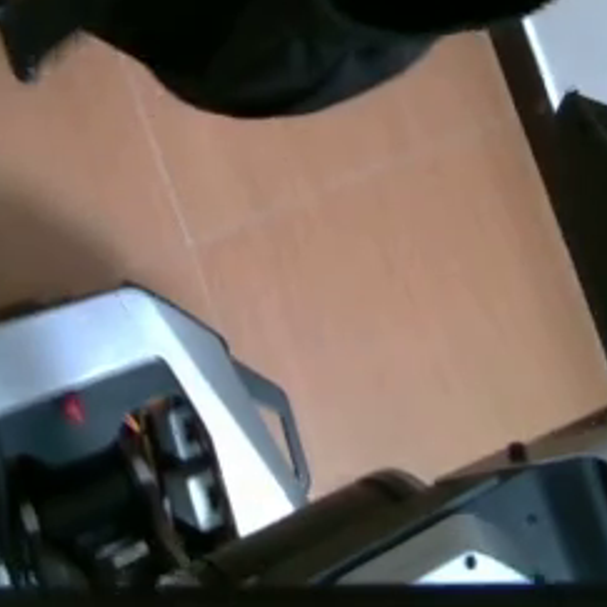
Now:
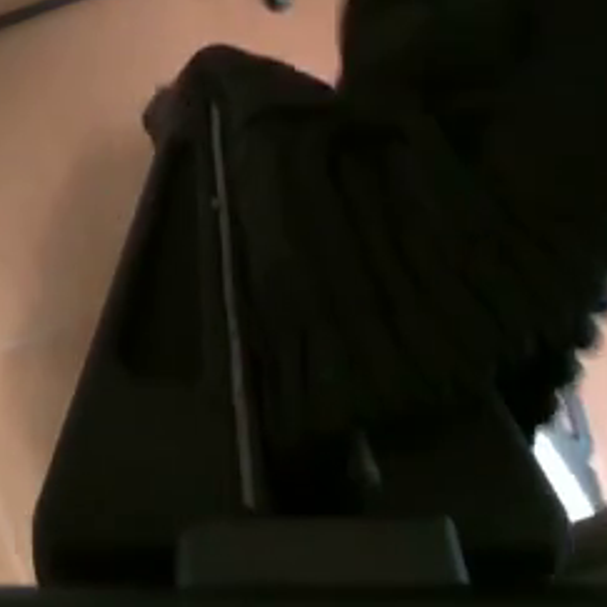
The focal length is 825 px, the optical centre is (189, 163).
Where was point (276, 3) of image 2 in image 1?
[25, 74]
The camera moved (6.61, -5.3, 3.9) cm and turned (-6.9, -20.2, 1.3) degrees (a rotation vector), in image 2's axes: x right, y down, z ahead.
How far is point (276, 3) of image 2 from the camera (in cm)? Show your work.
Match in image 1: (25, 74)
Lens distortion: small
Corrected for the turn = (25, 74) rotated by (6.9, 20.2, -1.3) degrees = (316, -28)
Shift in x = 316 - 276 = 40 px
Pixels from centre = 316 - 189 = 127 px
Depth = (focal length × move right - pixels from centre × move ahead) / shift = (825 × 6.61 - 127 × 3.9) / 40 = (5453.25 - 495.3) / 40 = 4957.95 / 40 = 123.9 cm
